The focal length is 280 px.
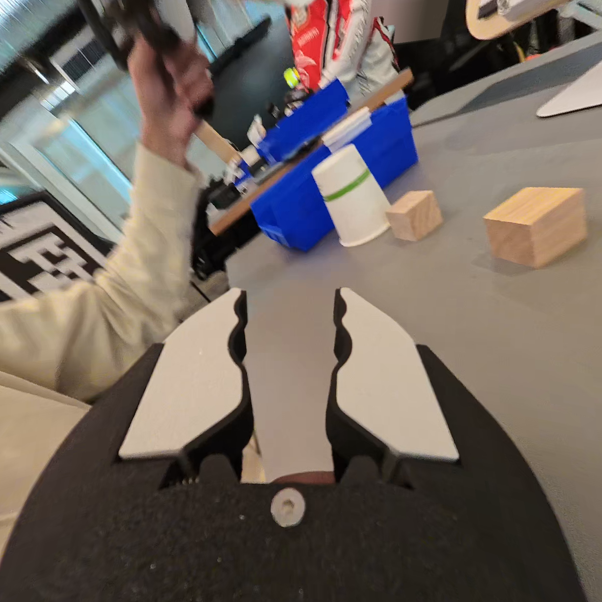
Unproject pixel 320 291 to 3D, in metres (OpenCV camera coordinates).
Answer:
(0.026, -0.011, 0.370)

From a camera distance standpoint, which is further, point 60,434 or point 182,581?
point 60,434

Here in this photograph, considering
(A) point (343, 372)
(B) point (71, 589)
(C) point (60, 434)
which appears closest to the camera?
(B) point (71, 589)

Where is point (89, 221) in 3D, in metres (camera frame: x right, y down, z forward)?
(-3.353, -1.238, 4.423)

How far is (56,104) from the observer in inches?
136.37

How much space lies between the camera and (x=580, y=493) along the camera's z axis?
114 mm

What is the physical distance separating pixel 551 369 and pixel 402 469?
14.7 cm

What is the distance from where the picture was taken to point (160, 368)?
8.0cm

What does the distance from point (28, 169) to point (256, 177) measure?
15.993 ft

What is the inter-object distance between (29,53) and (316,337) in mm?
5135

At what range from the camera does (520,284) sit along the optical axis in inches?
8.16

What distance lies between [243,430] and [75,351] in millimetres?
444

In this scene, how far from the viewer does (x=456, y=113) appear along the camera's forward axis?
614mm

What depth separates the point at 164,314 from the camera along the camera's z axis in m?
0.49

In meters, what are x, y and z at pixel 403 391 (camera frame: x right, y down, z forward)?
(0.028, 0.025, 0.076)

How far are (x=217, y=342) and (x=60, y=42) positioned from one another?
16.967ft

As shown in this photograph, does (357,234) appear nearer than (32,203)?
Yes

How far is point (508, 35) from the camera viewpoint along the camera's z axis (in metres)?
1.24

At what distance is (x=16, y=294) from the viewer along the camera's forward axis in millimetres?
502

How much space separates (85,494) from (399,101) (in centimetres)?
59.4

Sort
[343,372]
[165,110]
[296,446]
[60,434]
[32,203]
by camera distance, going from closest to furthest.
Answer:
[343,372], [296,446], [60,434], [165,110], [32,203]

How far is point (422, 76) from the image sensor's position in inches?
64.64

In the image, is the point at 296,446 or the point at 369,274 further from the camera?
the point at 369,274
